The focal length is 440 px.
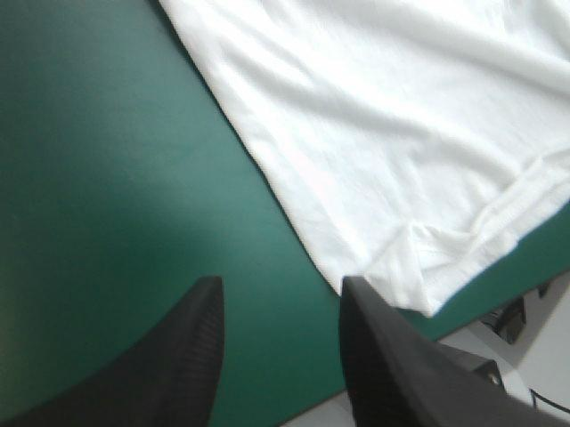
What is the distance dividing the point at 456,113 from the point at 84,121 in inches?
9.48

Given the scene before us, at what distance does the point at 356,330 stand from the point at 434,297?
0.225m

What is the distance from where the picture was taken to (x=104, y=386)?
0.069 metres

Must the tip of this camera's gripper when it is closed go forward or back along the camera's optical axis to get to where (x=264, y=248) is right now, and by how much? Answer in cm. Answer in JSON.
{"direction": "forward", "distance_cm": 15.1}

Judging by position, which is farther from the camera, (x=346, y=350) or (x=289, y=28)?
(x=289, y=28)

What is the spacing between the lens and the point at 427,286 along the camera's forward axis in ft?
0.992

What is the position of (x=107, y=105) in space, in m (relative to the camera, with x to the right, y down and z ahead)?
(-0.096, -0.048, 0.246)

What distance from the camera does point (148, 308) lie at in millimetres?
252

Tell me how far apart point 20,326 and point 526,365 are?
42.0 centimetres

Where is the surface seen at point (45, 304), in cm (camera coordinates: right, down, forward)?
(-12.6, 6.0, 23.7)

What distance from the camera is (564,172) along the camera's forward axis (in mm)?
338

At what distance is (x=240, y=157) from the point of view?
267 mm

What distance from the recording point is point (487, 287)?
0.320 m

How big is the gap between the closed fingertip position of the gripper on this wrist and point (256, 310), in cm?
15.6

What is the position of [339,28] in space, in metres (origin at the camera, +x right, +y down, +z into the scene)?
(0.037, -0.104, 0.282)

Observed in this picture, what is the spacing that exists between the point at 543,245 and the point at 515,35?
15.8 cm

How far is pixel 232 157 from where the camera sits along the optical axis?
266 mm

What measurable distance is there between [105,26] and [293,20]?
0.107m

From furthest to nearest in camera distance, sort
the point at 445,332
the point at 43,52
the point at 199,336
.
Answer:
1. the point at 445,332
2. the point at 43,52
3. the point at 199,336

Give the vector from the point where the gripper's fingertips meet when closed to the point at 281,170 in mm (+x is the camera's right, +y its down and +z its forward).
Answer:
(-1, -45, 147)

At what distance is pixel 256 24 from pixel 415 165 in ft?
0.461

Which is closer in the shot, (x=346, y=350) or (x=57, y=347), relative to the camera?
(x=346, y=350)

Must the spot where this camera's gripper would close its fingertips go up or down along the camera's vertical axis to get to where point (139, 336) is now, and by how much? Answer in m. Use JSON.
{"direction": "down", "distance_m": 0.050}

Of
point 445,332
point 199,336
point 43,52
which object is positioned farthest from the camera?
point 445,332

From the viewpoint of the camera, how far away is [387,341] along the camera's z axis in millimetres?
84

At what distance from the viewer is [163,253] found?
0.254 meters
